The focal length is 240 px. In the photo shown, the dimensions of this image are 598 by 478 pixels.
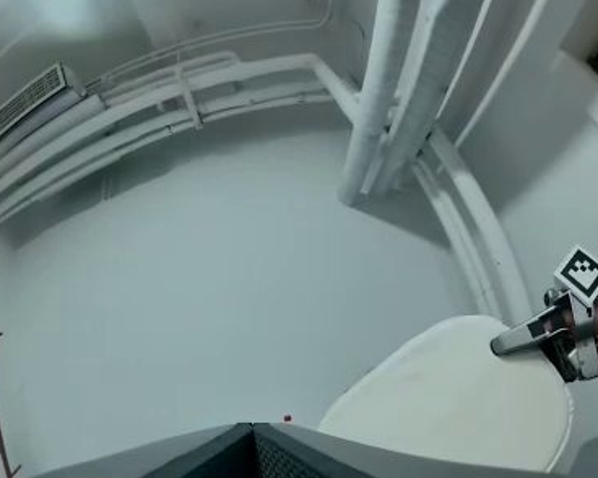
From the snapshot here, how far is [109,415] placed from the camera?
0.826 m

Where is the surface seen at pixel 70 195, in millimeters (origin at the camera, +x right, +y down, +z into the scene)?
(-1772, -471, 1507)

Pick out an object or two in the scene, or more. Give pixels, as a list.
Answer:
- cushion (454, 395)

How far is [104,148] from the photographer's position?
127.5 centimetres

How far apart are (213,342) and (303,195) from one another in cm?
98.7

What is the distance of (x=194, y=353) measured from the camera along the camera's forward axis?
1.048m

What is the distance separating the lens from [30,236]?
1324 mm

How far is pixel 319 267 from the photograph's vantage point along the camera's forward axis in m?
1.318

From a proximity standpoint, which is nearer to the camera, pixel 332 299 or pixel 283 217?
pixel 332 299

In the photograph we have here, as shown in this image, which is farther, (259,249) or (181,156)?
(181,156)

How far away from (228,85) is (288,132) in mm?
524

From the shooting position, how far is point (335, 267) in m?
1.326

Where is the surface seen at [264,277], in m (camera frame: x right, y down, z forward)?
(-0.179, 0.196, 1.268)

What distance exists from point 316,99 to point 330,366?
1590 millimetres

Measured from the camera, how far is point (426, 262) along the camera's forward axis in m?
1.392

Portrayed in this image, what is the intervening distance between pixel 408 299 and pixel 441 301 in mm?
203

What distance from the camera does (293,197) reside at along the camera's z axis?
152.1 centimetres
